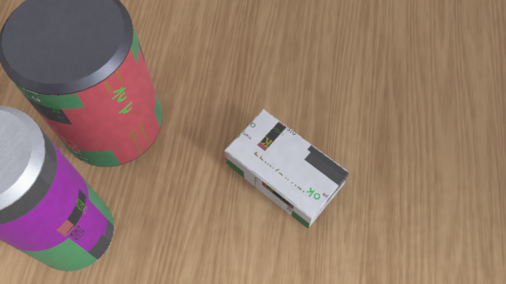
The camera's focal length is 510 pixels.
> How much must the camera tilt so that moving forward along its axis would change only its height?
25 degrees
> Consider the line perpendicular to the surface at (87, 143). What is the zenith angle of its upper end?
90 degrees
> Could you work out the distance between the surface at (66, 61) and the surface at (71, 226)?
8.9 centimeters
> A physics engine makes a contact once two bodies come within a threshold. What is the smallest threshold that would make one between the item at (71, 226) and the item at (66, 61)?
2.1 centimeters
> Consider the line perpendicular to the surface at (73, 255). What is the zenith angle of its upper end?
90 degrees
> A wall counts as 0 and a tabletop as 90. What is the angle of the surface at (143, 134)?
0 degrees
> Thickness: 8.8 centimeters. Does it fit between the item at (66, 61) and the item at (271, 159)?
no
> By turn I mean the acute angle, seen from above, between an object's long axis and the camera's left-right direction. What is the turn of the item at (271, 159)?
40 degrees
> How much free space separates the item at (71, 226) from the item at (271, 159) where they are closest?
8.5 centimeters
